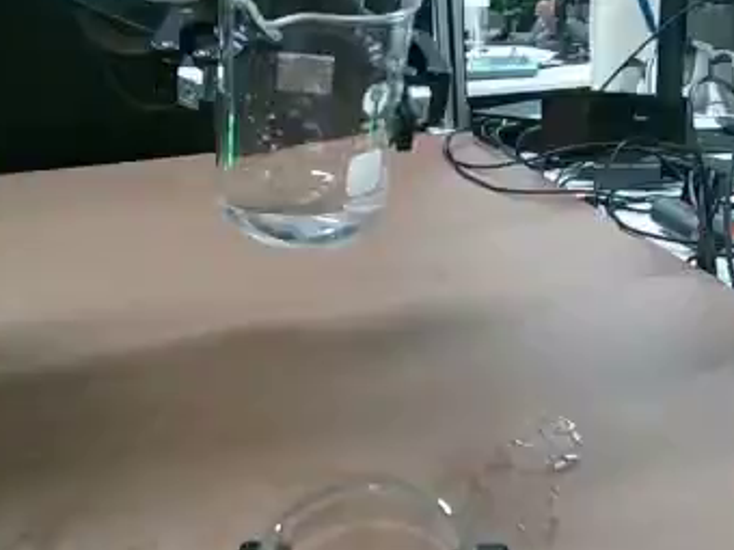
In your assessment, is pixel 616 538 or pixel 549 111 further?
pixel 549 111

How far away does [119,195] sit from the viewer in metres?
1.198

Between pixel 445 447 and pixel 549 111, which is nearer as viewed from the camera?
pixel 445 447

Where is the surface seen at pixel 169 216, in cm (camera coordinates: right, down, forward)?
(-24.1, -7.1, 105.1)

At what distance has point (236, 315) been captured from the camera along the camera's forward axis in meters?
0.699

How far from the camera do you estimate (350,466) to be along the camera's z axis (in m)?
0.459

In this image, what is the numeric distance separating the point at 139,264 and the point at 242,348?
0.914 ft

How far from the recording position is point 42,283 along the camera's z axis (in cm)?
82.8

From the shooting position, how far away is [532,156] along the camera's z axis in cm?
116.6

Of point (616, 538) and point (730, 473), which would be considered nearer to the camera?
point (616, 538)

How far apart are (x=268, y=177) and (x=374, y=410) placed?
171mm

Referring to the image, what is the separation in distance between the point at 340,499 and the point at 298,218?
28.6cm

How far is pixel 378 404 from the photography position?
52.9 centimetres

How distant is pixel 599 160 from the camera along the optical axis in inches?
42.44

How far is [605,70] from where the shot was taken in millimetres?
1542

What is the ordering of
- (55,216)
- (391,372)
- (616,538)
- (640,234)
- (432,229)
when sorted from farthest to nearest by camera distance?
1. (55,216)
2. (432,229)
3. (640,234)
4. (391,372)
5. (616,538)

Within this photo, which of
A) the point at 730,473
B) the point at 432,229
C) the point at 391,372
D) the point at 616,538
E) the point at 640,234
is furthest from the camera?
the point at 432,229

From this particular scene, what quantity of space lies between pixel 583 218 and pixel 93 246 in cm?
53.8

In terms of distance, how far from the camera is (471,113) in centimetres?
145.1

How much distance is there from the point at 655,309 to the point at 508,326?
0.118 metres

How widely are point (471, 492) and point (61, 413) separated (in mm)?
285

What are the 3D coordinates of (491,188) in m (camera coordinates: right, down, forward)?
(0.159, -0.109, 1.058)

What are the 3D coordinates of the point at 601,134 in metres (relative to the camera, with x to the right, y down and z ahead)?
(0.314, -0.188, 1.103)
